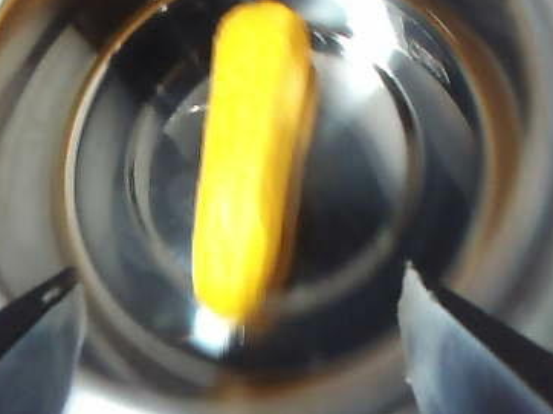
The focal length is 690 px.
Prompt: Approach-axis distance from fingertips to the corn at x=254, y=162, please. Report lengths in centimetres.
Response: About 12.9 centimetres along the axis.

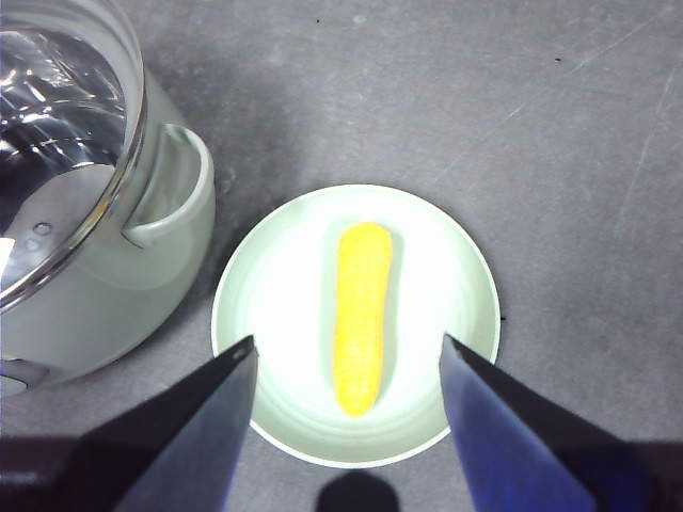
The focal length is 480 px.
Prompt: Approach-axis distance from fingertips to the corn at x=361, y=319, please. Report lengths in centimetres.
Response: About 16.5 centimetres along the axis.

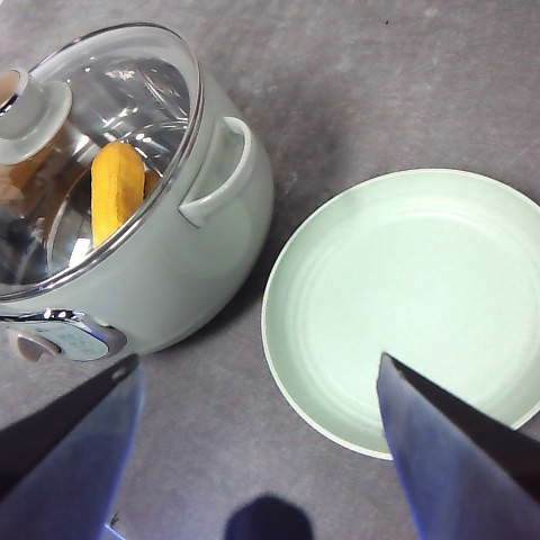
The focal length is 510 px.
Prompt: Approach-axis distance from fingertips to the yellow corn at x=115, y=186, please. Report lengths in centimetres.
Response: About 29.0 centimetres along the axis.

